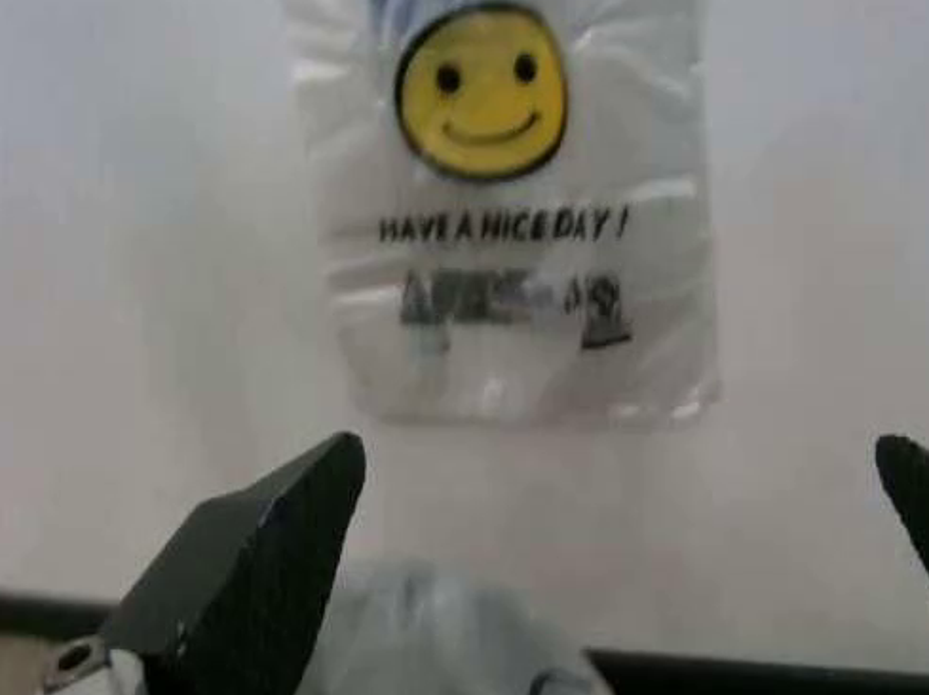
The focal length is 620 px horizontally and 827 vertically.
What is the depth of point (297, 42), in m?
0.442
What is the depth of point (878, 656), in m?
0.497
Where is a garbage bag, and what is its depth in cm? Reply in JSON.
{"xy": [515, 230], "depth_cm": 44.7}
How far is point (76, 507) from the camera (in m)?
0.674
